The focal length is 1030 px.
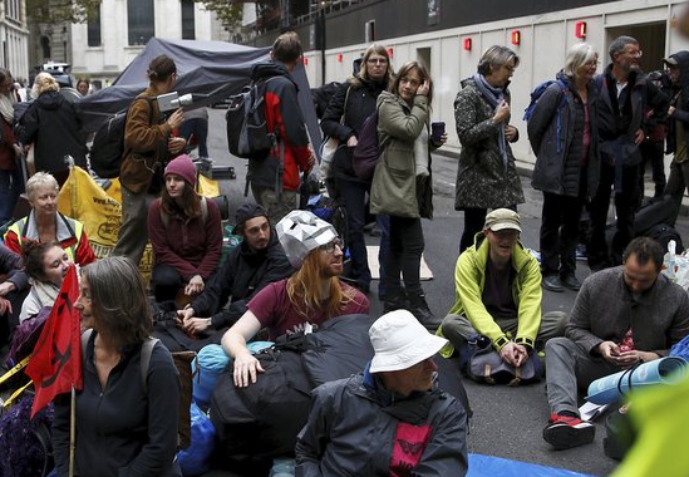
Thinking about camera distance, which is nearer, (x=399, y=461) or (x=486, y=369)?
(x=399, y=461)

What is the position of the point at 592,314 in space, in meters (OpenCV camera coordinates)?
(1.48, 0.45, 6.18)

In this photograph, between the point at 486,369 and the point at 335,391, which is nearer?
the point at 335,391

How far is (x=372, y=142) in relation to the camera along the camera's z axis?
318 inches

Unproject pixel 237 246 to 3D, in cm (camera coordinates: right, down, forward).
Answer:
(-73, 6, 699)

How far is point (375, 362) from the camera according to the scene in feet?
13.2

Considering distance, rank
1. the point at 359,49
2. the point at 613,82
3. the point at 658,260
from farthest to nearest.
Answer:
1. the point at 359,49
2. the point at 613,82
3. the point at 658,260

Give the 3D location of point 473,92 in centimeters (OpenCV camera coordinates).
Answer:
(101, -115, 817)

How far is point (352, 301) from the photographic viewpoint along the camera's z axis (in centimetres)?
593

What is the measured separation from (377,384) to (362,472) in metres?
0.35

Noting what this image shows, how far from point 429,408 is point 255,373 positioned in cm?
139

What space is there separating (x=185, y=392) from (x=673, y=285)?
9.97 ft

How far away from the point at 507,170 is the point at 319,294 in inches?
116

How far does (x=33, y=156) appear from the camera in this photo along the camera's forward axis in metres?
9.99

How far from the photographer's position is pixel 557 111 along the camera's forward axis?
28.2 ft

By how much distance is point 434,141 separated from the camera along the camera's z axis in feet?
27.5

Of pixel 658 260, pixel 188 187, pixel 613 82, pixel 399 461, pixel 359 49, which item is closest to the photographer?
pixel 399 461

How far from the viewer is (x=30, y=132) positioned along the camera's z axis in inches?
388

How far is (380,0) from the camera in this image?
29.0 m

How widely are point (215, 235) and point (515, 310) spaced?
227 cm

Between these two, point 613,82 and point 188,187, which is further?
point 613,82

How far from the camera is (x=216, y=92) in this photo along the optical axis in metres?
13.5

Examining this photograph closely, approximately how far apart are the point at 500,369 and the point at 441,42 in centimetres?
1716
